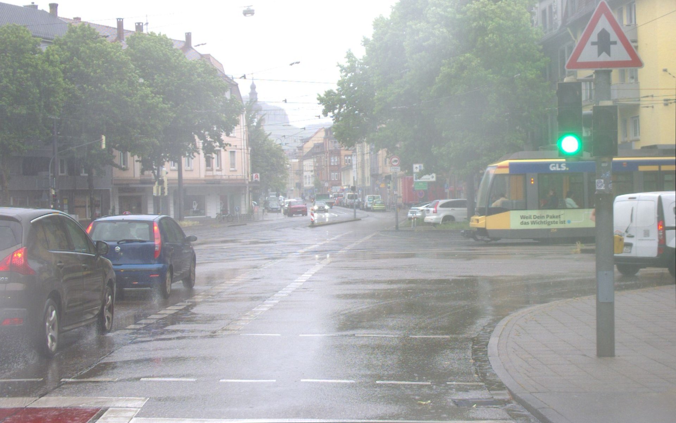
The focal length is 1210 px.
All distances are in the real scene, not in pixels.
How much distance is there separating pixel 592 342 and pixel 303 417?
6.45m

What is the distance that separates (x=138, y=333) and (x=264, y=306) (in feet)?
8.07

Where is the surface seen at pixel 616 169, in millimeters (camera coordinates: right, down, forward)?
(9825, -1325, 42258)

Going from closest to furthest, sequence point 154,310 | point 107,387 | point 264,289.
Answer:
point 107,387, point 154,310, point 264,289

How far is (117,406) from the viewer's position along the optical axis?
951cm

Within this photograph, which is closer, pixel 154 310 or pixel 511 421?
pixel 511 421

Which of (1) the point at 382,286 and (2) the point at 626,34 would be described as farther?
(1) the point at 382,286

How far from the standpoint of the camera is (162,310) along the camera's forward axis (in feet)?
66.8

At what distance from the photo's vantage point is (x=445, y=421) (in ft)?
30.0

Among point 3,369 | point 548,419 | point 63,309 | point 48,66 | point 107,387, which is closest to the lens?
point 548,419

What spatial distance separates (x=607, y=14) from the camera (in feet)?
42.1

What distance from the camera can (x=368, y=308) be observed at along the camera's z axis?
19331 millimetres

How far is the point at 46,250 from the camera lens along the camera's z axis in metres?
12.0

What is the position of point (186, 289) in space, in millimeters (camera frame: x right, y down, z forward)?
(-2750, 1515, 22249)

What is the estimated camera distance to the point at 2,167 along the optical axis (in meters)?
79.3

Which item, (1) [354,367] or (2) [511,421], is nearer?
(2) [511,421]

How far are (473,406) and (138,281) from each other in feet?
36.4

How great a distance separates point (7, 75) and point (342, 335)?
2516 inches

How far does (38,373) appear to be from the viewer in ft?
38.1

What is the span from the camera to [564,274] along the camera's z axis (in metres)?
12.9

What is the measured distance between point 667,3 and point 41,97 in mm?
72676

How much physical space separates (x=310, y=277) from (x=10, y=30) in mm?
55652

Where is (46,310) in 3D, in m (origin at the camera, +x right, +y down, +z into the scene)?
(-2.86, 1.01, 11.93)
